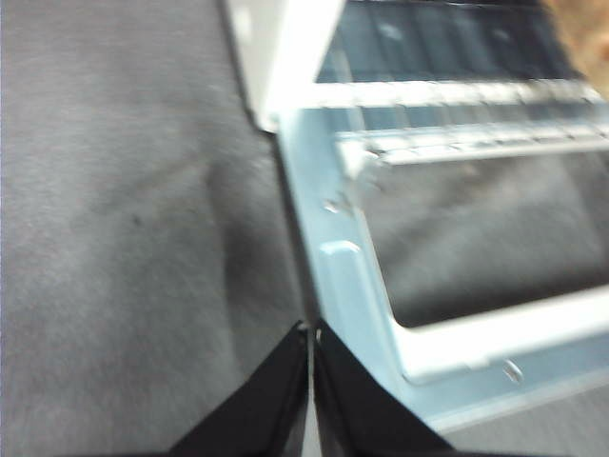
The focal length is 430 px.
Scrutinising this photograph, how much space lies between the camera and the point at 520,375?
7.96 inches

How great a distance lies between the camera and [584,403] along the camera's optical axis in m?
0.258

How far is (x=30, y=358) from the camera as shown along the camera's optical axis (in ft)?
0.633

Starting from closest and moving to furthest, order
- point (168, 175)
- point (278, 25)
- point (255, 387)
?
point (255, 387) < point (278, 25) < point (168, 175)

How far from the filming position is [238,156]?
0.854 ft

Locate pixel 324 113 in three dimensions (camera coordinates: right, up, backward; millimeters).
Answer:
(7, 63, -235)

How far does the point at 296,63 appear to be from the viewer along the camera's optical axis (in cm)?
19.6

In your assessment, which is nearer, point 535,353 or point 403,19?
point 535,353

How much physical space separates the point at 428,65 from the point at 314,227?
0.526ft

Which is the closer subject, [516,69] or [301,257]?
[301,257]

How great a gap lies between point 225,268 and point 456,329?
120mm

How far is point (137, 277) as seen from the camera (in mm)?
218

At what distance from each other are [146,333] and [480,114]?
0.766 ft

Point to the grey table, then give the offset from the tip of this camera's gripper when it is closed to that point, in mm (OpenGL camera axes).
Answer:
[125,239], offset (-96, 22, -91)

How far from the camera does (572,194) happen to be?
12.57 inches

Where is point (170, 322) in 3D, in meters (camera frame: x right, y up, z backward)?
(-0.070, -0.046, -0.214)

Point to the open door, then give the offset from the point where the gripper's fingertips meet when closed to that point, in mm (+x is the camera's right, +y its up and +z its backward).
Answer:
(362, 287), offset (23, 0, -66)

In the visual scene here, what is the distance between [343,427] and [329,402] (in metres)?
0.011

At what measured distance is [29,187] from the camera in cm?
22.1
